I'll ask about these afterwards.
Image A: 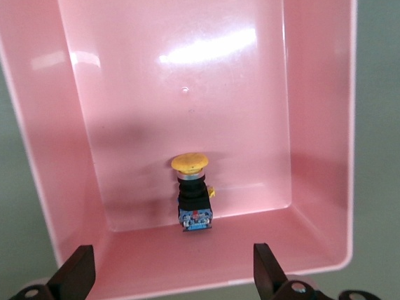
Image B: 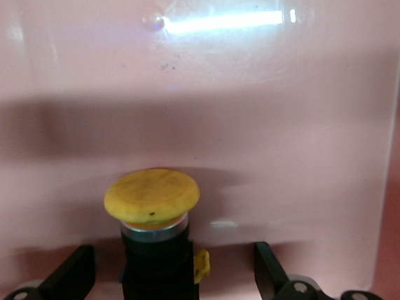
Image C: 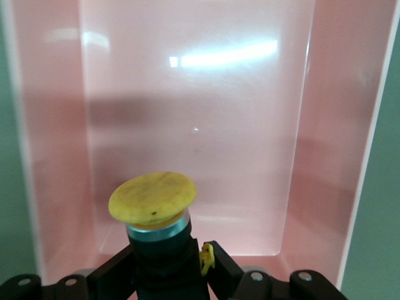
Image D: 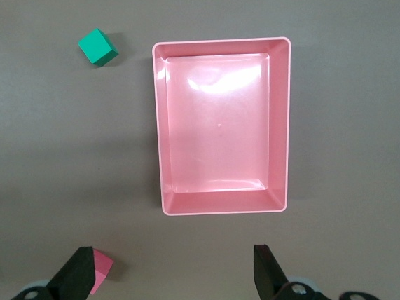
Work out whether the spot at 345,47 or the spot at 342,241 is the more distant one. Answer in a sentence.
Comparing the spot at 342,241 and the spot at 345,47, the more distant object is the spot at 342,241.
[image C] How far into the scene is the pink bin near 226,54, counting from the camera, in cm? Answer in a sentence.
Relative to the camera, the pink bin near 226,54 sits at a depth of 26.1cm.
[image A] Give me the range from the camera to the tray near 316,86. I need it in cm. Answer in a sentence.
Seen from the camera, the tray near 316,86 lies at a depth of 23.7cm.
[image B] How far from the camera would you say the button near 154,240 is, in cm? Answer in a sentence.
The button near 154,240 sits 10.7cm from the camera.
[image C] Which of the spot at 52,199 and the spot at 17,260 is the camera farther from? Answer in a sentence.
Checking the spot at 52,199 against the spot at 17,260, the farther from the camera turns out to be the spot at 17,260.
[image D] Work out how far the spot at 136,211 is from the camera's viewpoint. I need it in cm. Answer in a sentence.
The depth of the spot at 136,211 is 62.7cm.
